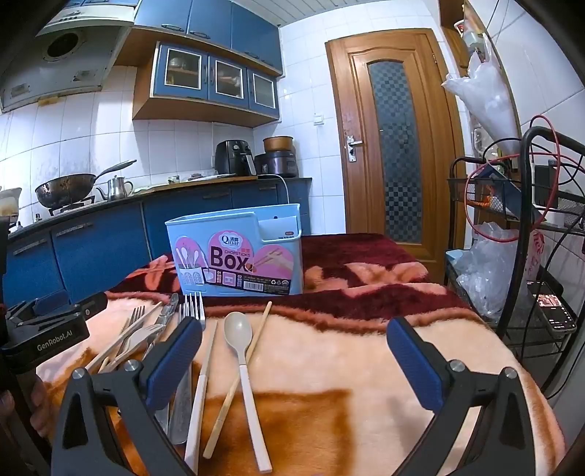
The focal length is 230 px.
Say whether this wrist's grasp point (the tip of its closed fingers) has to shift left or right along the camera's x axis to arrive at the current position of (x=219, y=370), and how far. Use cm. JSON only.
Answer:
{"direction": "left", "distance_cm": 6.2}

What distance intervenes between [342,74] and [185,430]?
1757 mm

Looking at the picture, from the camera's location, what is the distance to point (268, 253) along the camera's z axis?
27.2 cm

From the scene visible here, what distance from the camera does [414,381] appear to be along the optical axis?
7.1cm

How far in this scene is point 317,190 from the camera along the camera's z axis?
1638mm

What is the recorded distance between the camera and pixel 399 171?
1.241 meters

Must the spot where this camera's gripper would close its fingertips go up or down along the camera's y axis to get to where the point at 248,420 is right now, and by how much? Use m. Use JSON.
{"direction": "down", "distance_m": 0.063}

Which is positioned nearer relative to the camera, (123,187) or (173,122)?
(123,187)

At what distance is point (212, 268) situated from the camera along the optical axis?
0.936ft

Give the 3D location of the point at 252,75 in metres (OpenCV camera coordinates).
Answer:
(-0.298, -1.322, 1.253)

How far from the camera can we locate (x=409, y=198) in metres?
1.270

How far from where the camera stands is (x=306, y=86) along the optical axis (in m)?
1.383

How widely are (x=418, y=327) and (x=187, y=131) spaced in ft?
5.339

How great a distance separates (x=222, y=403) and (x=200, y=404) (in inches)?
0.63

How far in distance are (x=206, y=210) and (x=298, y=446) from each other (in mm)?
972

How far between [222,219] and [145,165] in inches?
47.88

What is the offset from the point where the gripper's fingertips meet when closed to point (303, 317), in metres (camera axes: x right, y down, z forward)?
(0.010, 0.030, 0.102)

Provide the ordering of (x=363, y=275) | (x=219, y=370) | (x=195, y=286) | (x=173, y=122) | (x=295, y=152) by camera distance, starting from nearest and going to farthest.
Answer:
(x=219, y=370) → (x=195, y=286) → (x=363, y=275) → (x=173, y=122) → (x=295, y=152)

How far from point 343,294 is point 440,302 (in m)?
0.121

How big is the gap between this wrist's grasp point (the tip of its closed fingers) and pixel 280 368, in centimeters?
6.4

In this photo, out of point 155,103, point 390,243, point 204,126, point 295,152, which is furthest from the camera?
point 295,152

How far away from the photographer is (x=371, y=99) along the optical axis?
1.142 m

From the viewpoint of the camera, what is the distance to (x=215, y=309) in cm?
25.6

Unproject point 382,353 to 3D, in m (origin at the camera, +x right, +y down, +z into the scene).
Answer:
(0.074, 0.082, 0.163)

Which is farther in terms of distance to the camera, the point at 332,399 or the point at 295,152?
the point at 295,152

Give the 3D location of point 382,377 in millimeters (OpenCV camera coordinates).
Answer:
(65, 90, 138)

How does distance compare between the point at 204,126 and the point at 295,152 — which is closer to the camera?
the point at 204,126
